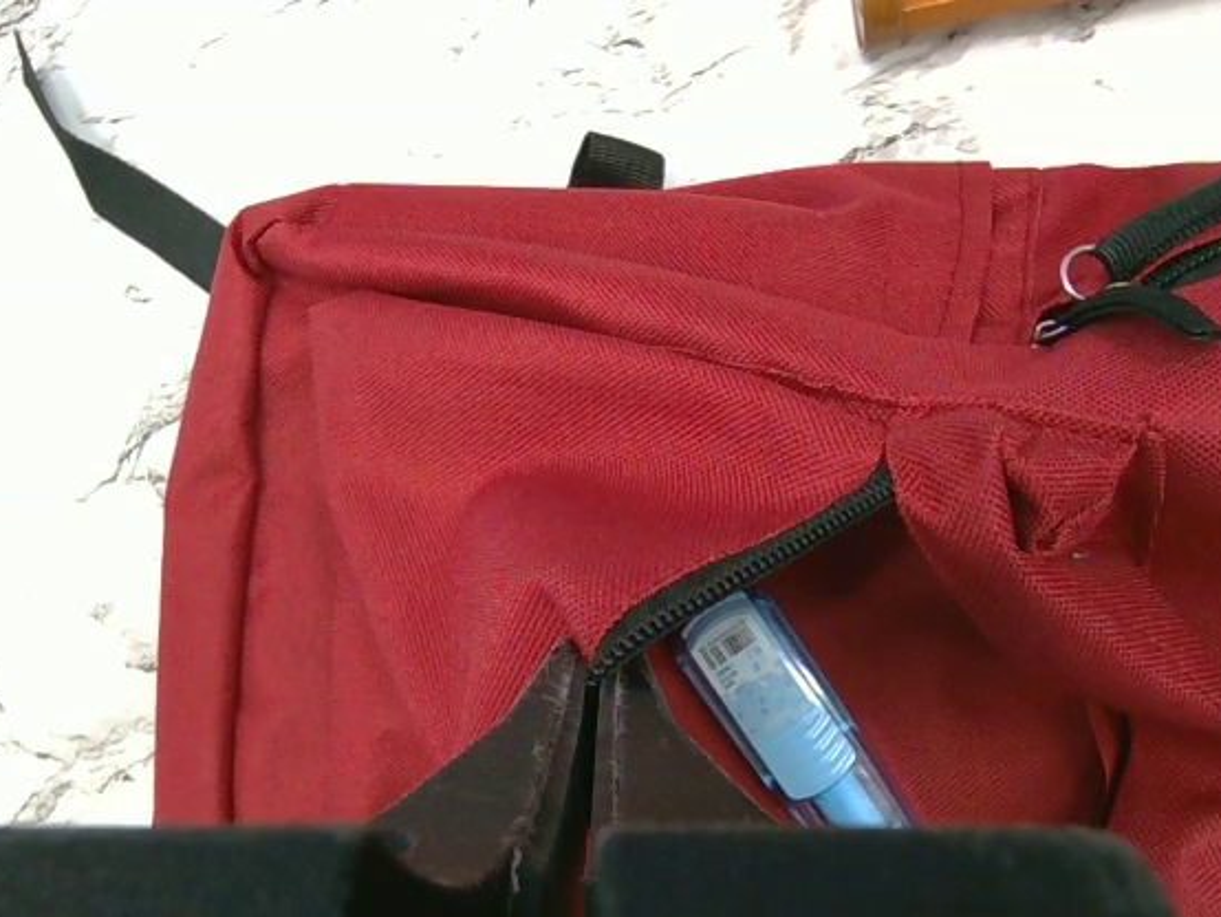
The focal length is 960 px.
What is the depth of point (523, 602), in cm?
16.2
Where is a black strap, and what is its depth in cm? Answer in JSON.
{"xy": [102, 188], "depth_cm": 34.8}
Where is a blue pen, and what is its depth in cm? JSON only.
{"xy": [783, 706], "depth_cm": 21.6}
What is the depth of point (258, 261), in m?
0.237
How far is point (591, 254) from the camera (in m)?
0.197
